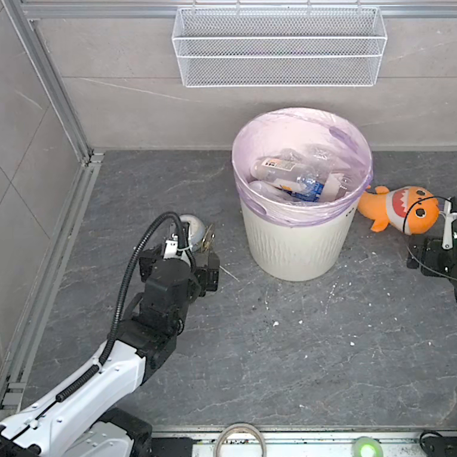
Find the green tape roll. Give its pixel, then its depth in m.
(368, 454), 0.767 m
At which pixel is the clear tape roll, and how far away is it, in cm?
(239, 456), 77.0 cm
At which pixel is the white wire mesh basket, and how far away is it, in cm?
(234, 51), 95.2 cm
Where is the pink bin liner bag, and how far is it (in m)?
(294, 167), 0.849 m
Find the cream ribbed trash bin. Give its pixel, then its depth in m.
(284, 251), 0.864 m
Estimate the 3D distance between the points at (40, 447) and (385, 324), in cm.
67.1
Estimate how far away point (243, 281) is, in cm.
97.1
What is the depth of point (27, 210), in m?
1.000
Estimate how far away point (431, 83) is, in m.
1.096
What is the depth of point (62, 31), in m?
0.983
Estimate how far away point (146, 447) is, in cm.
66.8
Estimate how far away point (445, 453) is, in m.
0.757
